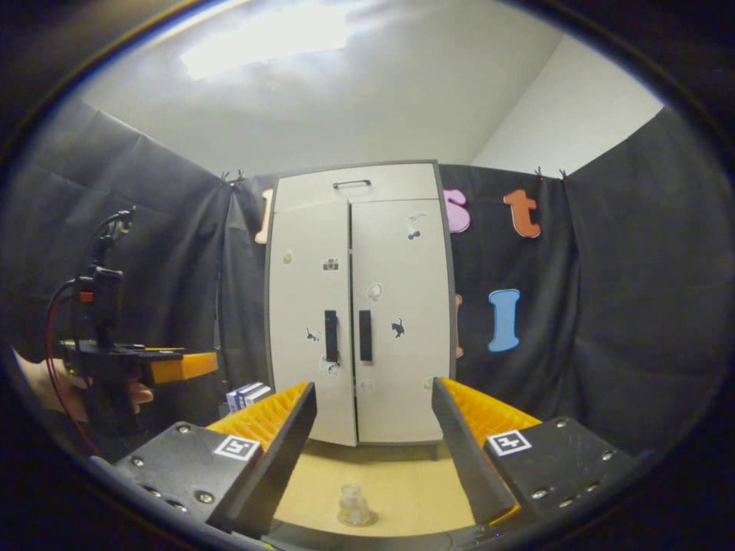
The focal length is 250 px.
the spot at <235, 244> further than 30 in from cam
Yes

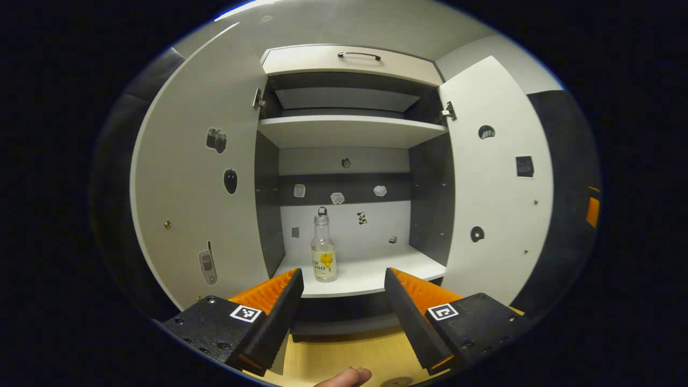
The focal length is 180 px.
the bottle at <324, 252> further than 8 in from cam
Yes

